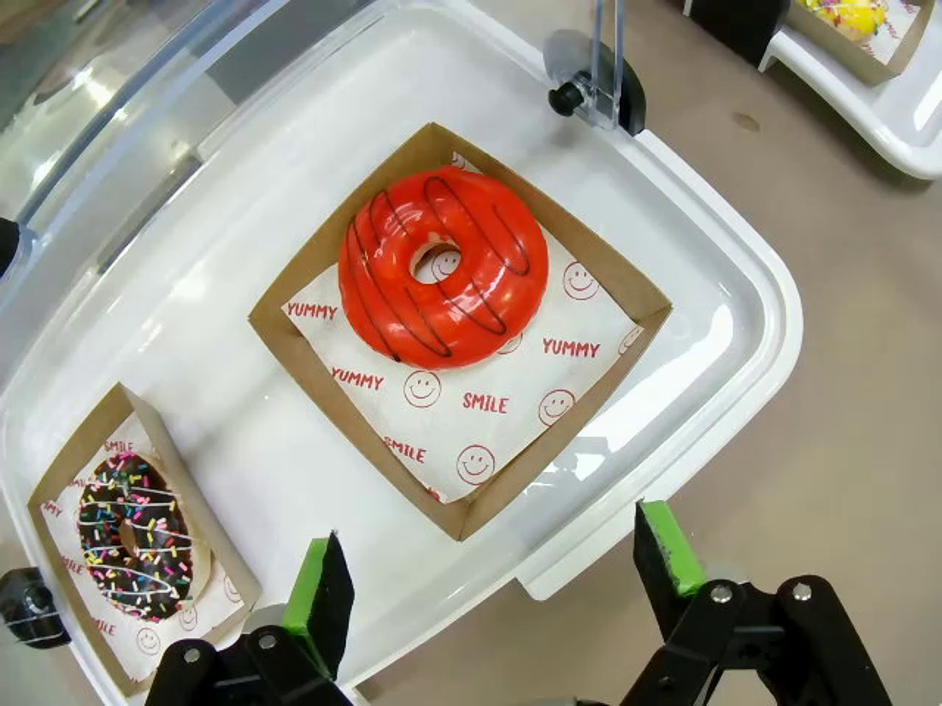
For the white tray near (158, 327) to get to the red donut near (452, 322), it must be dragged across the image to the right.
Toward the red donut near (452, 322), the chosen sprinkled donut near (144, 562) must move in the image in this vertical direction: up.
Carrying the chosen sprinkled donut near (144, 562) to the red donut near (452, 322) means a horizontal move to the right in the frame.
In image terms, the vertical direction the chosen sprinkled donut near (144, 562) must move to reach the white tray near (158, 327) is up.
